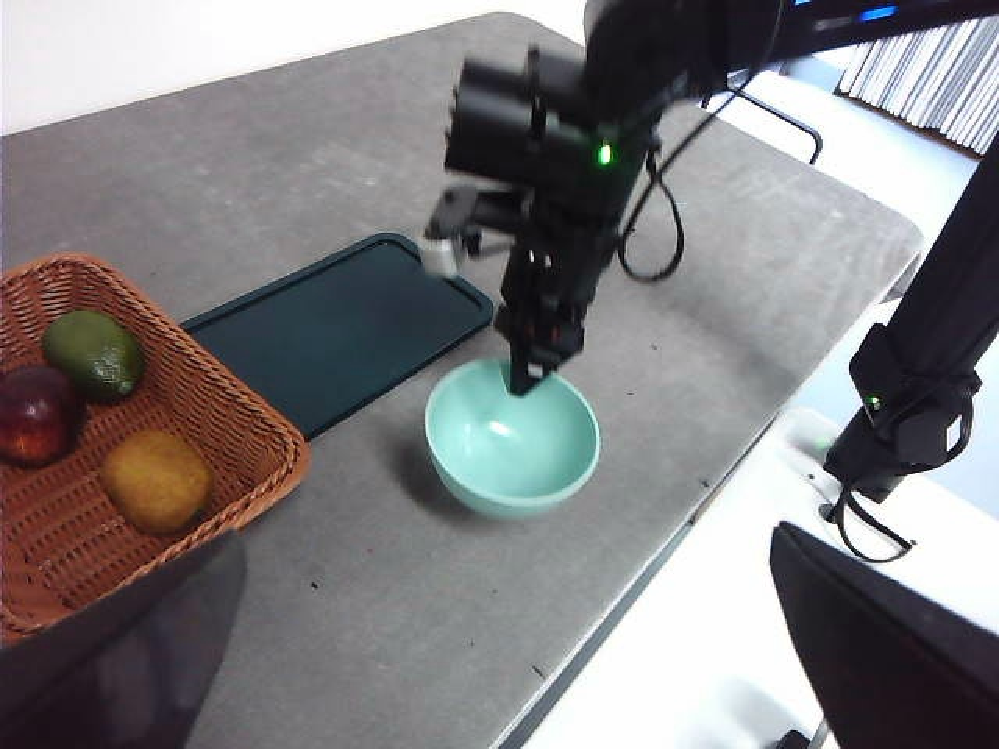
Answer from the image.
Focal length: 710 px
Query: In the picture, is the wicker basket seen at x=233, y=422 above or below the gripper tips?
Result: above
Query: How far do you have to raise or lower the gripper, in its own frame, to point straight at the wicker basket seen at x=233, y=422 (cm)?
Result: down: 13.5 cm
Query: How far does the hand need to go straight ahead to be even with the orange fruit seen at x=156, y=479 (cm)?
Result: 29.3 cm
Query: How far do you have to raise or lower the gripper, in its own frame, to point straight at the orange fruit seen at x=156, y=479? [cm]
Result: down: 14.8 cm
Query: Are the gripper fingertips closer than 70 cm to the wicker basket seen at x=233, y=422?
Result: yes
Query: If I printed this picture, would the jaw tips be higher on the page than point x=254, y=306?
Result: no
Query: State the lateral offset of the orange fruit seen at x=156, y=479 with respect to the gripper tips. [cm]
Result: left: 22.5 cm
